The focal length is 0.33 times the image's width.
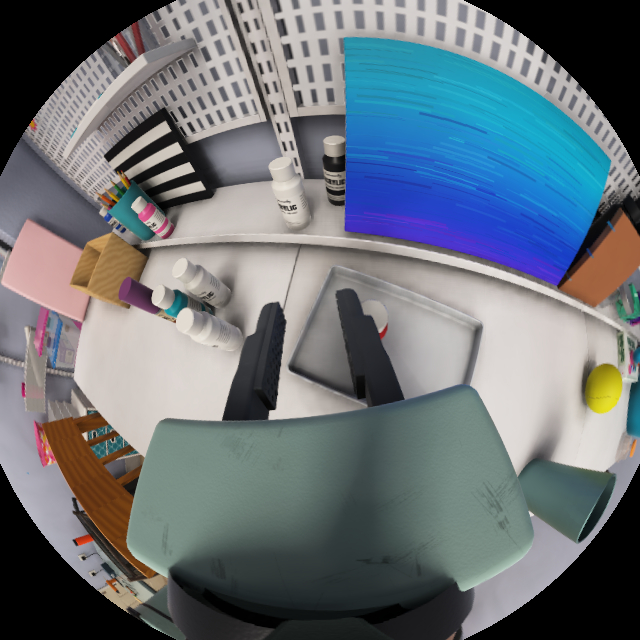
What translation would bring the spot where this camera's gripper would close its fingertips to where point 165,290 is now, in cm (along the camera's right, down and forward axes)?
(-16.3, -1.6, 5.4)

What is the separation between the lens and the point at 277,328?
10.4 centimetres

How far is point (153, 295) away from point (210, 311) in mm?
93

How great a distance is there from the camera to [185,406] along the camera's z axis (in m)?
0.25

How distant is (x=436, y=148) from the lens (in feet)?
0.44

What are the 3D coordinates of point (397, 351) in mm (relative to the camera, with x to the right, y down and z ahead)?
(90, 37, 233)

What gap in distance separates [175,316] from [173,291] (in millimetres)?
31

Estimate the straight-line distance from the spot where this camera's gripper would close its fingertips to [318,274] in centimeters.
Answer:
14.8

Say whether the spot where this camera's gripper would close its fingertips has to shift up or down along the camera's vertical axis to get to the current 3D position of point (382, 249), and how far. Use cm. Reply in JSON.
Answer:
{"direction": "up", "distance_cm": 7.0}

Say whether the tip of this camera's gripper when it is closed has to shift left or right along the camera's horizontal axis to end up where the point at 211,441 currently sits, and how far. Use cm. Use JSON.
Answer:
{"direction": "left", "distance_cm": 1.8}

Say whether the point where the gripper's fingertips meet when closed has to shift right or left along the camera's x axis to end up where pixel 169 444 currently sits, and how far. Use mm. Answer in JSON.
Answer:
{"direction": "left", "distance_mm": 31}

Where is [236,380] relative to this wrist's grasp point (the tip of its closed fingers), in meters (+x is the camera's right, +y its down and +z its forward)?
(-0.025, 0.039, -0.061)

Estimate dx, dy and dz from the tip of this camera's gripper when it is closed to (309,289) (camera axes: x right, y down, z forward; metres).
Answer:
(-0.007, -0.023, 0.137)

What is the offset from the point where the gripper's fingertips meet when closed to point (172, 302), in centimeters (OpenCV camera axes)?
(-16.2, -0.4, 6.7)

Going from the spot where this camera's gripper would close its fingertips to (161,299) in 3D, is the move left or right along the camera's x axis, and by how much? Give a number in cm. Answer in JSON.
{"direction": "left", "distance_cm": 16.6}

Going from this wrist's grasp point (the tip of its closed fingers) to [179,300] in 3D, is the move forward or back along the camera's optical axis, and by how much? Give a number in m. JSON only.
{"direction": "forward", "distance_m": 0.074}

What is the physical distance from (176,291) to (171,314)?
0.092 feet

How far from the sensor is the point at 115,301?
0.906 feet

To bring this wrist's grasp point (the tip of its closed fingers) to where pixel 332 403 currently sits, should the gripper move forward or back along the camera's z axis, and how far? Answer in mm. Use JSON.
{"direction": "forward", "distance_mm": 96}

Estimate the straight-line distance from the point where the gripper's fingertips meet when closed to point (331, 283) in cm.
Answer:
13.6
